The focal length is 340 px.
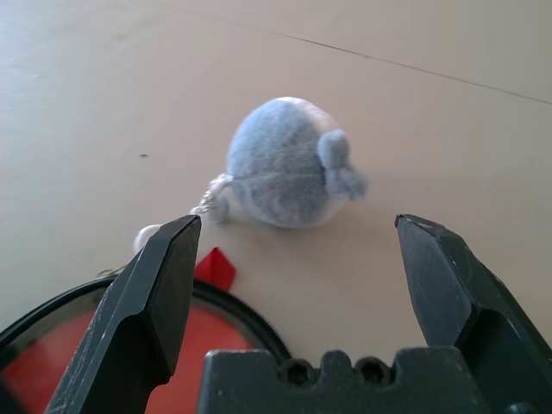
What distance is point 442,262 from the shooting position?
90 mm

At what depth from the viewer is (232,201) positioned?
0.256 metres

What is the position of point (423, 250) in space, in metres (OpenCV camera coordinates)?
(0.046, 0.013, 0.103)

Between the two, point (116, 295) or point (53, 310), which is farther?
point (53, 310)

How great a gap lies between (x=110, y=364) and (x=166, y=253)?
0.033m

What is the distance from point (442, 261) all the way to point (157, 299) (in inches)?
2.90

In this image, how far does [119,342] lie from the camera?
7.1 centimetres

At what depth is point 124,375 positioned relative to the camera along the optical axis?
0.072 metres

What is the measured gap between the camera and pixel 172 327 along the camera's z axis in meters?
0.091

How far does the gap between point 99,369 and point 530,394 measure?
8.2 cm

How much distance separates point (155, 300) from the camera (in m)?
0.080

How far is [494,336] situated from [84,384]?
0.275 ft

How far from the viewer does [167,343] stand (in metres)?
0.086

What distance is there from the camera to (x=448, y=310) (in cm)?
8.5

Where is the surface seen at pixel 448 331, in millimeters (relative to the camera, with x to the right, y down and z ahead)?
(44, 31, 84)

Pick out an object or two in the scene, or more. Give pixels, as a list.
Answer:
- thin chain (210, 196)
- grey plush charm (285, 164)

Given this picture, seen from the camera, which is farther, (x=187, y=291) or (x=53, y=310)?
(x=53, y=310)

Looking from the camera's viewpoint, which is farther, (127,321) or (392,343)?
(392,343)
